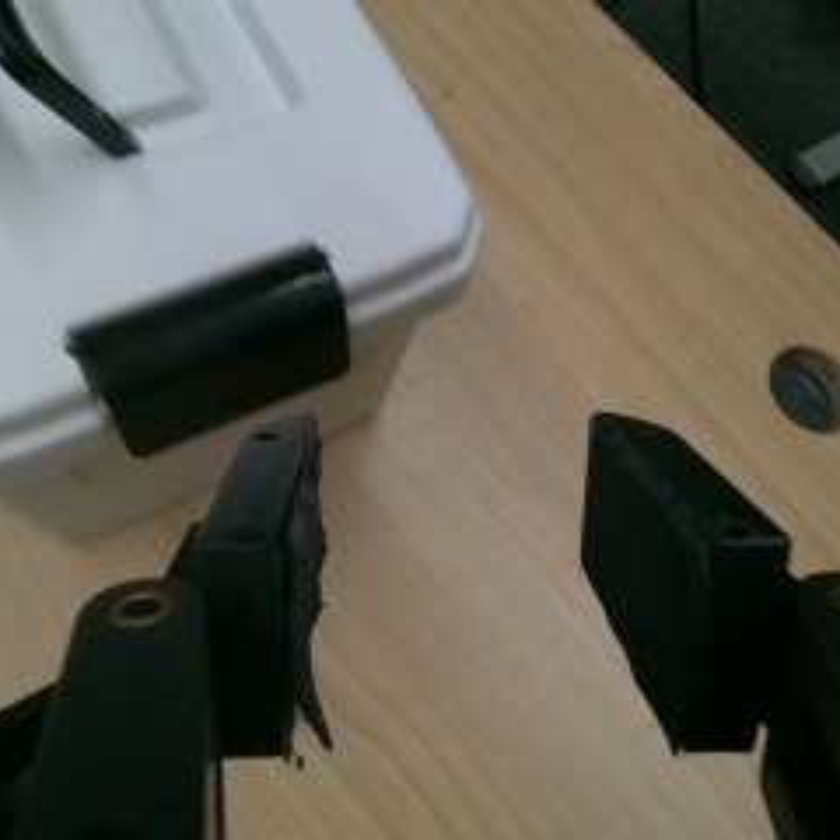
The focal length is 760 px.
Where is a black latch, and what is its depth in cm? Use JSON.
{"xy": [194, 358], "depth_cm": 18.1}
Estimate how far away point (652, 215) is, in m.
0.415
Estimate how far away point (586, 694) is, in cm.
31.6
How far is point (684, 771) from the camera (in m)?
0.310
